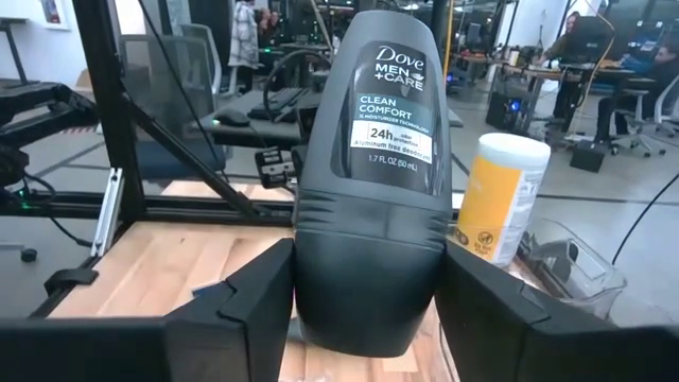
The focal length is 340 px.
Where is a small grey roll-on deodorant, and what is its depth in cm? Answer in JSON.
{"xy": [370, 179], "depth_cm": 9.3}
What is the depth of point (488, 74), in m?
5.376
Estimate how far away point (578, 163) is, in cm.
374.6
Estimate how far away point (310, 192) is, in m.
0.097
